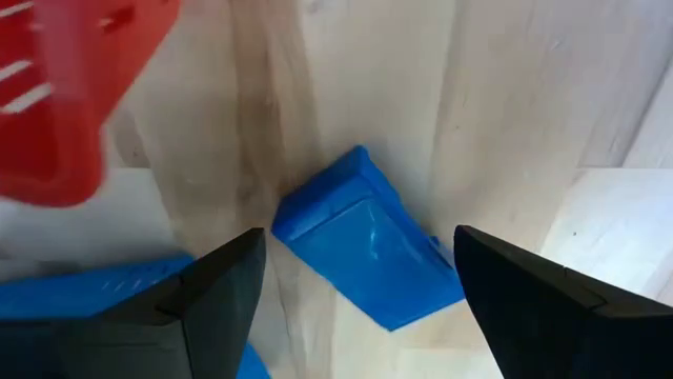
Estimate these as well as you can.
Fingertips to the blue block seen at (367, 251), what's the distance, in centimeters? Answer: 0.4
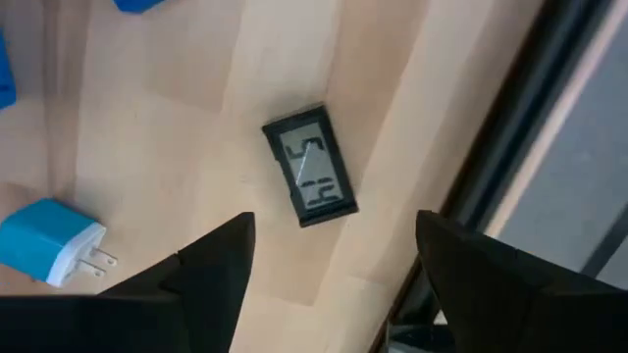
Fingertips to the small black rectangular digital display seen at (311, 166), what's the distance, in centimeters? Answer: 7.1
